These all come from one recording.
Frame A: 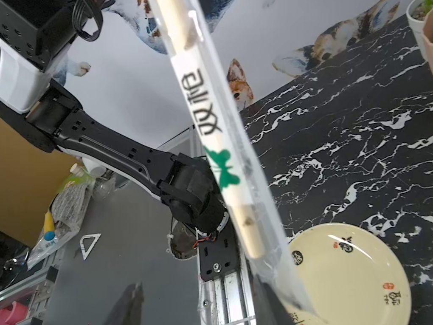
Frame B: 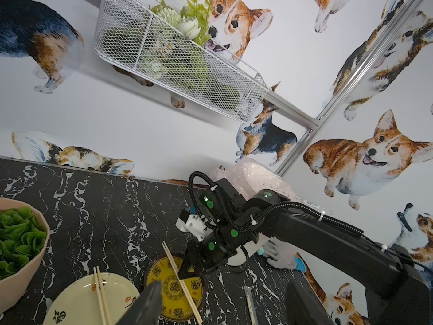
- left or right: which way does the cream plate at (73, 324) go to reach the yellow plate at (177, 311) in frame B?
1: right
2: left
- 1
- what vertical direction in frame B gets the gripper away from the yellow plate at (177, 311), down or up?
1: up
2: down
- 1
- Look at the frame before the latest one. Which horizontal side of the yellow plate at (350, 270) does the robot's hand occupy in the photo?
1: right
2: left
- 2
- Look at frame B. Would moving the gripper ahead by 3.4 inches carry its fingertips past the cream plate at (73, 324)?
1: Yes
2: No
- 2
